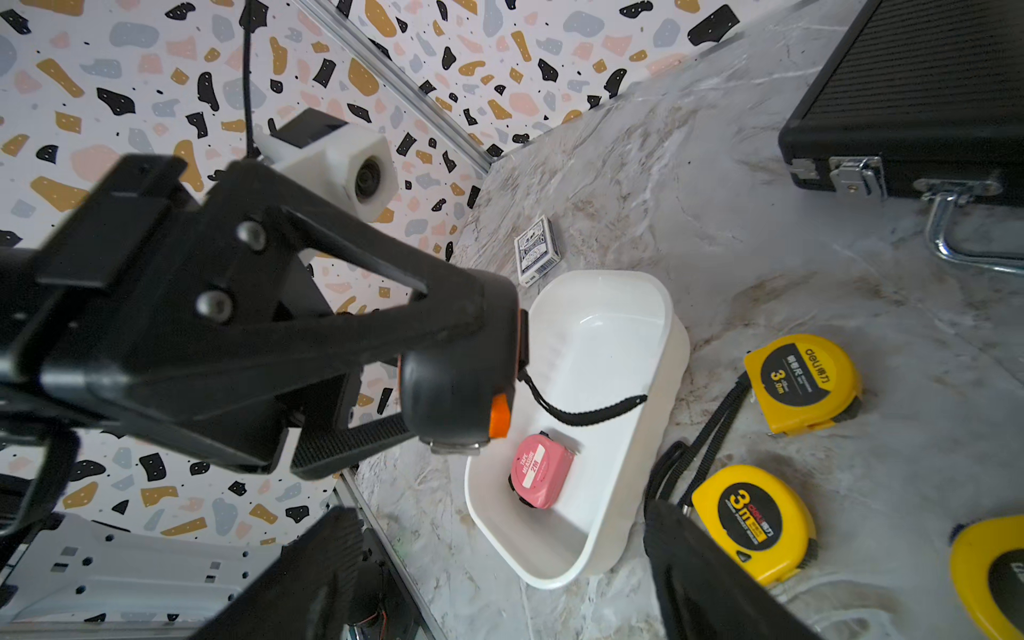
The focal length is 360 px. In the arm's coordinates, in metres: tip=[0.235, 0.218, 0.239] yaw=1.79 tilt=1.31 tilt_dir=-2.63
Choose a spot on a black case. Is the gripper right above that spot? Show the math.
Black case: at (915, 94)
Where the gripper would land: (780, 599)
Gap right in the picture ~ 0.186 m
Gap up in the picture ~ 0.210 m
Picture right, in the arm's axes = (cos(yaw), sin(yaw)) = (cos(1.79), sin(1.79)) = (-0.217, 0.976)
Picture up, in the arm's axes = (-sin(yaw), cos(yaw)) = (-0.976, -0.217)
Move = gap right * picture right + gap up * picture up = 0.186 * (-0.217, 0.976) + 0.210 * (-0.976, -0.217) = (-0.245, 0.136) m
Goal = tip + move = (0.235, 0.218) + (-0.245, 0.136) = (-0.010, 0.354) m
Length of the move = sqrt((-0.245)**2 + 0.136**2) = 0.280 m
Lined up (within 0.02 m)? 0.280 >= 0.02, so no
